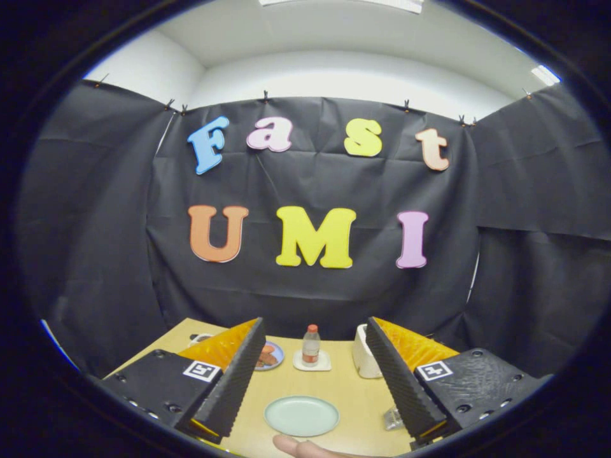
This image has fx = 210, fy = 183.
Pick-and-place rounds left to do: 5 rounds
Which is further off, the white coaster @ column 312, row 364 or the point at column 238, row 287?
The point at column 238, row 287

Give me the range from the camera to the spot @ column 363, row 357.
51.7 cm

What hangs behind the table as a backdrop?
Black fabric hangs behind the table, with colourful letters on it.

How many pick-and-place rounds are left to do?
5 rounds

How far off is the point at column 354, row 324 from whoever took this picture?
88.6 cm

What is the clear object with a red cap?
It is a bottle.

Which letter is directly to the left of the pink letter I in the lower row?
The yellow letter M is directly to the left of the I.

